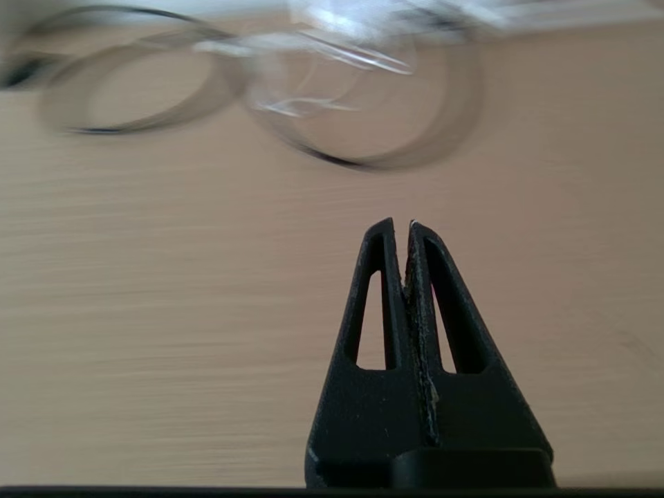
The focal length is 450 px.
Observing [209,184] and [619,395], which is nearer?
[619,395]

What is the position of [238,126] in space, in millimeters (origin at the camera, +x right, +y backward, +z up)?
(-85, -418, 111)

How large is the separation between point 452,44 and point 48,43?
478mm

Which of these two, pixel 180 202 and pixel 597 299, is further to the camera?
pixel 180 202

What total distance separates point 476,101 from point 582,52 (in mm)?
131

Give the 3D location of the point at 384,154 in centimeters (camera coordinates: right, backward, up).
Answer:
(4.4, -37.2, 7.8)

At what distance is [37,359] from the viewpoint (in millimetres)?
300

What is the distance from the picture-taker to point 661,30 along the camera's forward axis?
0.433 m

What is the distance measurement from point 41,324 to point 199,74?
29.0 centimetres

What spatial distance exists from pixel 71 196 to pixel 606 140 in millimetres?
448

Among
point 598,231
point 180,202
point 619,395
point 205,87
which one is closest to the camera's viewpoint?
point 619,395

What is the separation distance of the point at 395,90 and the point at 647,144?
0.715 feet

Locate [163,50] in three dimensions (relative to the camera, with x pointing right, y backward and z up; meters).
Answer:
(-0.188, -0.519, 0.223)

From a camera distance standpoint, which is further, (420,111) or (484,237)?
(420,111)

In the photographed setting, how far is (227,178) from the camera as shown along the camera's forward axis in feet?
1.249

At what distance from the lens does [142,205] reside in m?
0.375

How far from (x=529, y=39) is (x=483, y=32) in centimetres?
4.8

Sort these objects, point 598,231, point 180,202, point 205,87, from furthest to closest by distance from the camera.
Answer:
1. point 205,87
2. point 180,202
3. point 598,231

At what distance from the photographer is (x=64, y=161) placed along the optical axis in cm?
42.1

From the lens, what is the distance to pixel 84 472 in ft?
0.823

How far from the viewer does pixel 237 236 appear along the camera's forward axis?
1.121 feet

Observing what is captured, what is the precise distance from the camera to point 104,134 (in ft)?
1.438

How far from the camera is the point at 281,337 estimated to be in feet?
0.921
